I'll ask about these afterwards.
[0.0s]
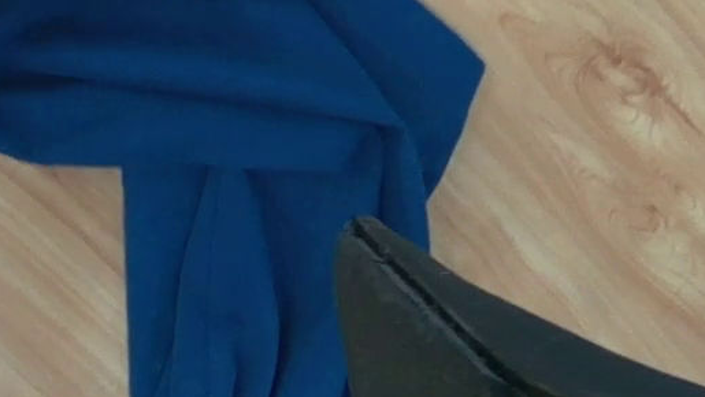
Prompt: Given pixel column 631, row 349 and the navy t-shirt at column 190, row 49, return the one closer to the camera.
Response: navy t-shirt at column 190, row 49

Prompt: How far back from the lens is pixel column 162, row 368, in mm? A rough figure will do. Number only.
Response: 346

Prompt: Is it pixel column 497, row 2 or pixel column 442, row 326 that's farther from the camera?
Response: pixel column 497, row 2

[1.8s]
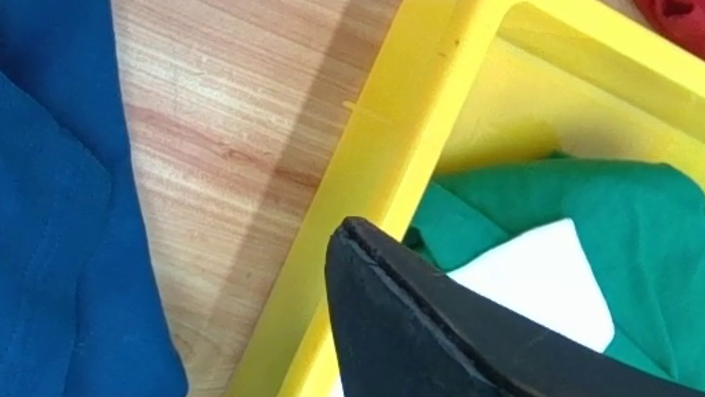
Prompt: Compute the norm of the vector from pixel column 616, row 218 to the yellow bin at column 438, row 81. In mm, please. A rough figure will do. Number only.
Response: 118

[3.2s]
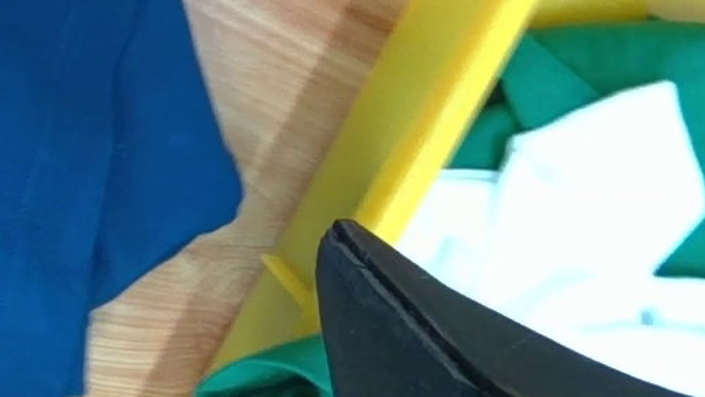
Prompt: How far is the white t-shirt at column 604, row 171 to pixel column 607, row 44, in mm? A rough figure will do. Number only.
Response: 47

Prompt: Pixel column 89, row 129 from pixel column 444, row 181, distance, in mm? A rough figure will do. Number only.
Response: 118

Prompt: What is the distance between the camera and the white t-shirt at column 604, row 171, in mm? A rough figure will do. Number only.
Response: 322

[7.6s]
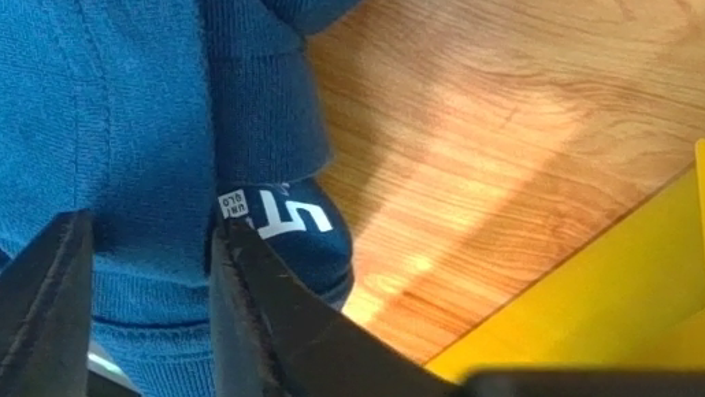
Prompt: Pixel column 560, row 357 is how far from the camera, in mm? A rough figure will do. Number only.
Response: 193

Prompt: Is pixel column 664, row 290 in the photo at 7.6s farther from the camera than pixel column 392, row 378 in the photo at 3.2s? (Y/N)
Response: Y

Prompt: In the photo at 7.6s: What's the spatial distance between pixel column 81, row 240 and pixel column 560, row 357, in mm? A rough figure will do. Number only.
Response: 106

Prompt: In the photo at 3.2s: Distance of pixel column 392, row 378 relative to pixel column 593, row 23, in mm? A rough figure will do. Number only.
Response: 263

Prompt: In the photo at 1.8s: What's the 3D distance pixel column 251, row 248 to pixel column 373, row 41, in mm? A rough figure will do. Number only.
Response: 92

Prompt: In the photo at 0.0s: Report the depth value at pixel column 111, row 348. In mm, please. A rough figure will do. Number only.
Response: 345

